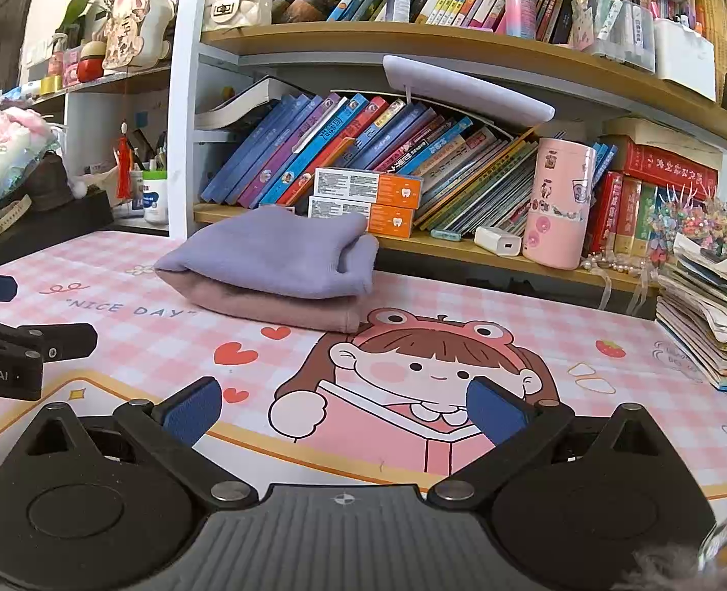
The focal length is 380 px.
From where the picture was taken, pixel <298, 39> is about 47 centimetres away.
The range from the camera to pixel <606, 58> is 35 centimetres.
Pixel <358, 223> is farther from the camera than pixel <368, 432> by 24 centimetres.
The depth at pixel <609, 15> is 31 centimetres.
Along the camera's viewing axis, pixel <319, 109> is 53 centimetres out.
A straight line from pixel <609, 15> to pixel <298, 39> would be 44 centimetres long.
